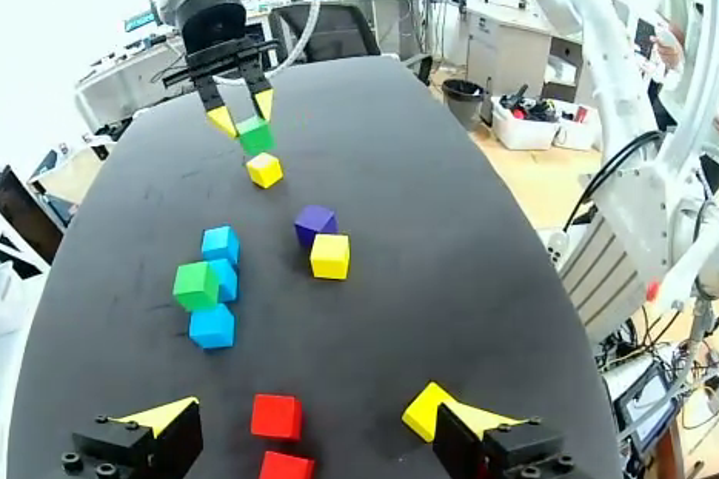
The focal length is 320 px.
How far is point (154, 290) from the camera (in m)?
0.34
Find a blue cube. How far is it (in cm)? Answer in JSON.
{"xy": [211, 325], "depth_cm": 26.6}
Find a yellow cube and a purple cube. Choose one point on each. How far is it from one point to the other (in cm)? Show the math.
Yellow cube: pixel (330, 248), depth: about 29.2 cm
Purple cube: pixel (313, 221), depth: about 31.3 cm
Gap across the image: about 3.4 cm
Depth gap = 31.3 - 29.2 = 2.1 cm
Straight-line distance = sqrt(gap across the image^2 + depth gap^2) = sqrt(3.4^2 + 2.1^2) = 4.0 cm
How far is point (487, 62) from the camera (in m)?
1.40
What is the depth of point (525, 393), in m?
0.22
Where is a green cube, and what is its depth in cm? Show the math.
Location: (197, 282)
Opposite edges: (196, 264), (196, 310)
Span in the image = 310 - 264 = 46 px
Actual span: about 3.9 cm
Distance = focal length * actual span / span in the image = 320 * 3.9 / 46 = 27.1 cm
